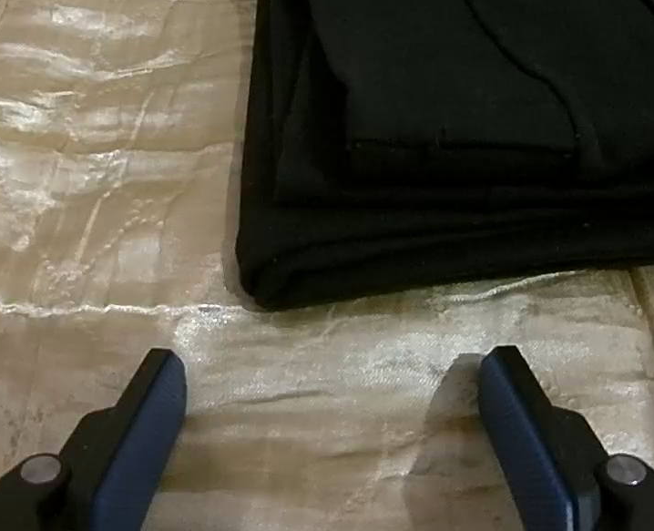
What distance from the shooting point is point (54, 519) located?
2.72 inches

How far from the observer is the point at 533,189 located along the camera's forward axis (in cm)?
11.6

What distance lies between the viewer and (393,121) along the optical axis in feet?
0.361

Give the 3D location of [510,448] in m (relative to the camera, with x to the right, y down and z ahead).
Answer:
(0.033, 0.034, 0.095)

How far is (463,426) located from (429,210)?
47 mm

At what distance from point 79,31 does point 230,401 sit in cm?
16.0

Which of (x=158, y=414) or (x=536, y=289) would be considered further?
(x=536, y=289)

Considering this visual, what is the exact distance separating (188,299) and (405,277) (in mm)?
52

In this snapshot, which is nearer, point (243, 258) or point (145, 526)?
point (145, 526)

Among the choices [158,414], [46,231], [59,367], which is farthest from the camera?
[46,231]

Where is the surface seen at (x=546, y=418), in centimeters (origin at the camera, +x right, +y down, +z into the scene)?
(3.8, 2.7, 8.9)

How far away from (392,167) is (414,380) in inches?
1.81

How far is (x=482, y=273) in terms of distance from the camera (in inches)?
5.01

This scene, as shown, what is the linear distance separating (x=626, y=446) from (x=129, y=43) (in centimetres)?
20.7

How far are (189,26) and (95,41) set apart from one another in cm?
3.8

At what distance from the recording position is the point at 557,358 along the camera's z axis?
0.392ft

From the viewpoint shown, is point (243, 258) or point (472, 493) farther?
point (243, 258)

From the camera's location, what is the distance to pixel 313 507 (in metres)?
0.105

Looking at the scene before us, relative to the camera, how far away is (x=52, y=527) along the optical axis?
0.221 feet

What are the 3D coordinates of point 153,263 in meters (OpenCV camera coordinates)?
(-0.045, 0.000, 0.139)

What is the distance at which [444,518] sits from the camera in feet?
0.337

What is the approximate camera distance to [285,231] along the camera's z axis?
0.123 meters

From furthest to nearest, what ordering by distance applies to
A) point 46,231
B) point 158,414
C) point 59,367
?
point 46,231 > point 59,367 > point 158,414
